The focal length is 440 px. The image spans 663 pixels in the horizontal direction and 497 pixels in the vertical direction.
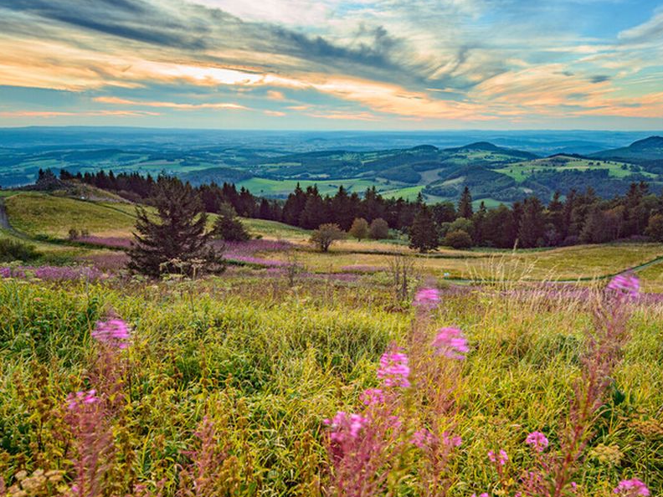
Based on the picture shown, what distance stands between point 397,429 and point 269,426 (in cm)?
217

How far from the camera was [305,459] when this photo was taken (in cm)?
308

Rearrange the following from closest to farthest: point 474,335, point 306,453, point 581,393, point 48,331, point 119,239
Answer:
point 581,393, point 306,453, point 48,331, point 474,335, point 119,239

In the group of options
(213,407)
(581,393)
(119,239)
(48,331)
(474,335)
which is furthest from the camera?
(119,239)

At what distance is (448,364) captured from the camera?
4.19 meters

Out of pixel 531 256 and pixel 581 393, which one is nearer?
pixel 581 393

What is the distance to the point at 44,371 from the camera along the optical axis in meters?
4.36

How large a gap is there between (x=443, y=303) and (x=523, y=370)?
4.78m

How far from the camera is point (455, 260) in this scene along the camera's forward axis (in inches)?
2131

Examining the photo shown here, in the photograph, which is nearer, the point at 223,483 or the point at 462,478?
the point at 223,483

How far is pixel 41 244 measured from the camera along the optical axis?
131ft

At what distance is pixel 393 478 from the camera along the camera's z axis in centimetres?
203

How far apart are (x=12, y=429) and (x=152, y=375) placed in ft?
4.17

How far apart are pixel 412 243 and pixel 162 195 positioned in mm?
53134

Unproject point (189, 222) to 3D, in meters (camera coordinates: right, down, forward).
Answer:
(-7.59, -1.27, 23.18)

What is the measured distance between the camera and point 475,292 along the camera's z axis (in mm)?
13176

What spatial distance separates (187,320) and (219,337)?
2.72ft

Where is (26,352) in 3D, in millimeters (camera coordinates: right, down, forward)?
(-3714, 1281, 5123)

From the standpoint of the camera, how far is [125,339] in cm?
416

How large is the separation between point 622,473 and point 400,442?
249 cm

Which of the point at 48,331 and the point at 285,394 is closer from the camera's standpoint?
the point at 285,394

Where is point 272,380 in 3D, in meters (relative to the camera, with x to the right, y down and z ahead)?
(-0.69, 1.53, 4.97)

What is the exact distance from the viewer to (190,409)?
13.3ft
